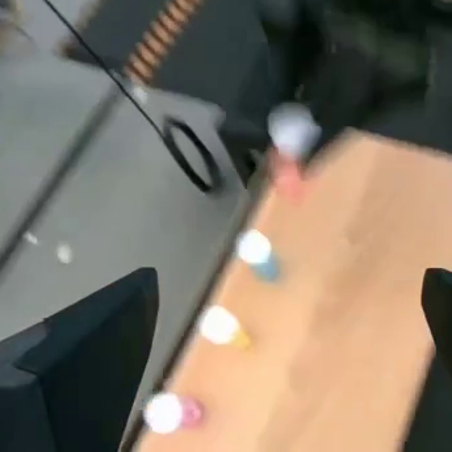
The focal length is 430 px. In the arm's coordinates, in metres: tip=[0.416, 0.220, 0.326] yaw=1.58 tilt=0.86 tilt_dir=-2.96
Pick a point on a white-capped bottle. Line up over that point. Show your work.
White-capped bottle: at (289, 145)
Going straight down, the gripper lands at: (331, 400)
Error right in the image: about -0.006 m
Error up in the image: about 0.122 m
Image right, in the arm's axes = (cos(yaw), sin(yaw)) = (cos(1.58), sin(1.58)) = (-0.009, 1.000)
Image up, in the arm's axes = (-sin(yaw), cos(yaw)) = (-1.000, -0.009)
Move = error right * image right + error up * image up = -0.006 * (-0.009, 1.000) + 0.122 * (-1.000, -0.009) = (-0.122, -0.007) m
New position = tip + move = (0.416, 0.220) + (-0.122, -0.007) = (0.294, 0.213) m
Length of the move = sqrt((-0.122)^2 + (-0.007)^2) = 0.122 m
Lined up already (within 0.02 m)? 0.122 >= 0.02, so no
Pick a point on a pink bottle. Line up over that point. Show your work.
Pink bottle: at (171, 413)
Going straight down, the gripper lands at: (331, 400)
Error right in the image: about -0.116 m
Error up in the image: about -0.012 m
Image right, in the arm's axes = (cos(yaw), sin(yaw)) = (cos(1.58), sin(1.58)) = (-0.009, 1.000)
Image up, in the arm's axes = (-sin(yaw), cos(yaw)) = (-1.000, -0.009)
Move = error right * image right + error up * image up = -0.116 * (-0.009, 1.000) + (-0.012) * (-1.000, -0.009) = (0.013, -0.116) m
New position = tip + move = (0.416, 0.220) + (0.013, -0.116) = (0.429, 0.104) m
Length of the move = sqrt(0.013^2 + (-0.116)^2) = 0.117 m
Lined up already (within 0.02 m)? 0.117 >= 0.02, so no
